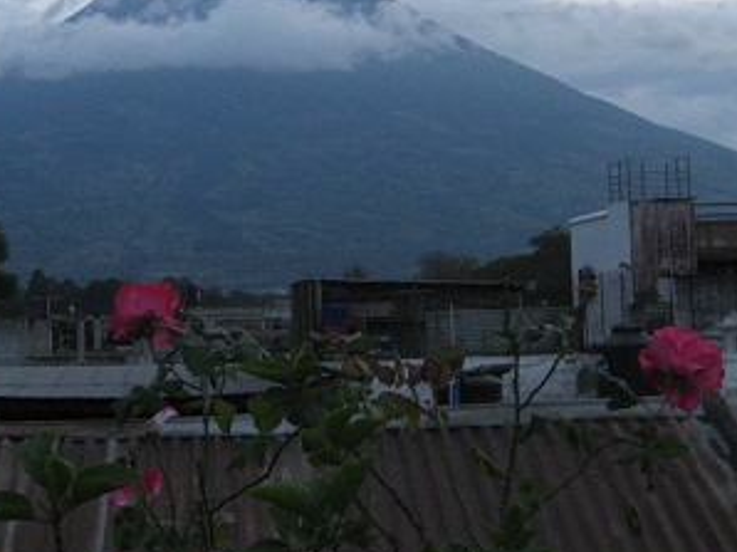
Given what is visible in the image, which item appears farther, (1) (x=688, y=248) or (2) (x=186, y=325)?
(1) (x=688, y=248)

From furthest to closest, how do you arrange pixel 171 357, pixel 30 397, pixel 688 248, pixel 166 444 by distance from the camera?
1. pixel 688 248
2. pixel 30 397
3. pixel 166 444
4. pixel 171 357

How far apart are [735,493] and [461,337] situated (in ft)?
53.5

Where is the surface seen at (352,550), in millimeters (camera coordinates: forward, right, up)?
(6612, -84, -1222)

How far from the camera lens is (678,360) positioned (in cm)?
267

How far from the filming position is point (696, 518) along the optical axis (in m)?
6.78

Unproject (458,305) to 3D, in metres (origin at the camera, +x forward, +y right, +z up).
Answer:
(27.96, 1.69, -0.54)

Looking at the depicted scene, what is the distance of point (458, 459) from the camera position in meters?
7.06

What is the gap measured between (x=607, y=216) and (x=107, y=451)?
23.5 metres

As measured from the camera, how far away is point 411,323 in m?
24.3

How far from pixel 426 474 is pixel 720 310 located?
2134cm

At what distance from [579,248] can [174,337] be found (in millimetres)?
29733

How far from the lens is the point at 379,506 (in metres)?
6.05

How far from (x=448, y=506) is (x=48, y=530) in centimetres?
182

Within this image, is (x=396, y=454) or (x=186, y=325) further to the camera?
(x=396, y=454)

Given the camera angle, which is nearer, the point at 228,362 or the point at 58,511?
the point at 58,511

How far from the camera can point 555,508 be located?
6749mm

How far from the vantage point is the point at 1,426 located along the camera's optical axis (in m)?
7.46

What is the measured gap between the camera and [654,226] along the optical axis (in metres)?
27.4

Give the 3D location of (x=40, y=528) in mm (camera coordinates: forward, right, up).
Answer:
(6342, -1449, -1115)

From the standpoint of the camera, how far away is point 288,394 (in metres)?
2.44

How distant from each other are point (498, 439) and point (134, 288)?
15.5 ft

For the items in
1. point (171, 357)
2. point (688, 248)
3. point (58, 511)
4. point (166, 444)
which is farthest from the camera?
point (688, 248)
